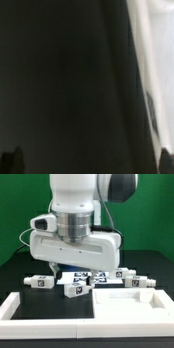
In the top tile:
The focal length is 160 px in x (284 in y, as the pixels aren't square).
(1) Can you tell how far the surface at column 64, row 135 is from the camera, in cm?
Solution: 15.9 cm.
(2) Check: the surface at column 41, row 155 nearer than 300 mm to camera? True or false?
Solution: True.
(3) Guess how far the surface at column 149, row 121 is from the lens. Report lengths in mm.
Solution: 150 mm.
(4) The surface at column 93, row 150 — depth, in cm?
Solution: 15.8 cm.
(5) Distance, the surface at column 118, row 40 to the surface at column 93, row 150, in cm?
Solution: 6.4 cm.
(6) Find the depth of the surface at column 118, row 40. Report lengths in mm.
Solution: 144 mm.
